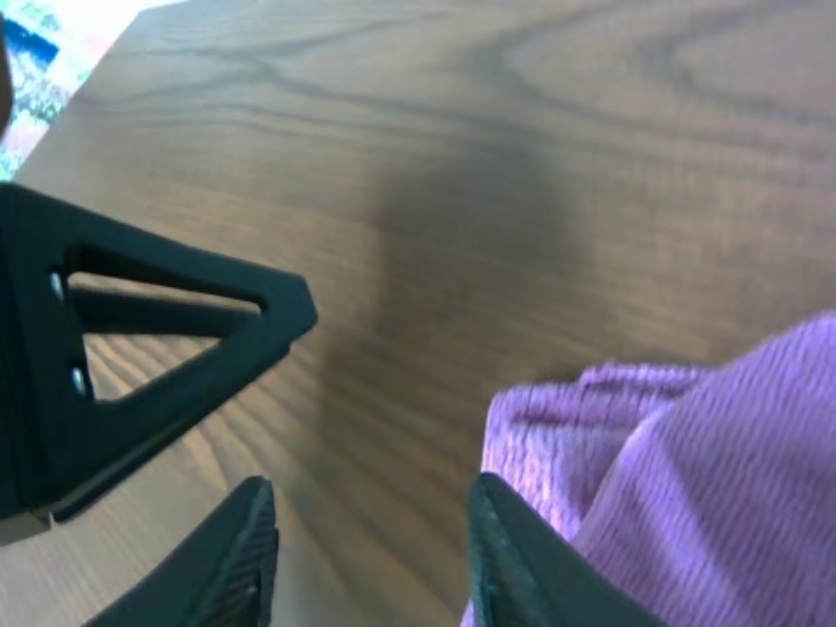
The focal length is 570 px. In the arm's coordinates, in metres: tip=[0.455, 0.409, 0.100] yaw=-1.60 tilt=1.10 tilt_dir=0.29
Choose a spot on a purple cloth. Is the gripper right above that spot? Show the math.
Purple cloth: pixel (727, 479)
Where the gripper would land: (543, 592)
Gap right in the image ≈ 0.056 m
Gap up in the image ≈ 0.017 m
Image right, in the arm's axes = (cos(yaw), sin(yaw)) = (cos(-1.60), sin(-1.60)) = (-0.029, -1.000)
Image up, in the arm's axes = (-sin(yaw), cos(yaw)) = (1.000, -0.029)
Move = gap right × image right + gap up × image up = 0.056 × (-0.029, -1.000) + 0.017 × (1.000, -0.029) = (0.015, -0.056) m
Goal = tip + move = (0.455, 0.409) + (0.015, -0.056) = (0.470, 0.353) m
Length of the move = √(0.015² + (-0.056)²) = 0.058 m
Lined up (within 0.02 m)? 0.058 ≥ 0.02, so no
